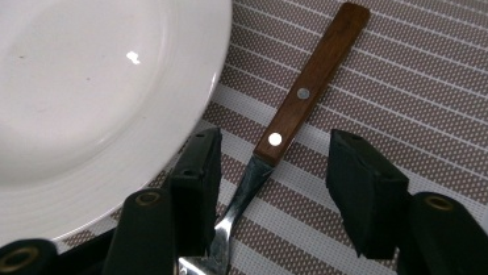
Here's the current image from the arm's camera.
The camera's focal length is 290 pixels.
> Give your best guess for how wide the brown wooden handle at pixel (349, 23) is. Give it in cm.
I'd say 1.5 cm.
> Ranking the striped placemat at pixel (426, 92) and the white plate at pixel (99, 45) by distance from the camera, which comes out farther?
I think the white plate.
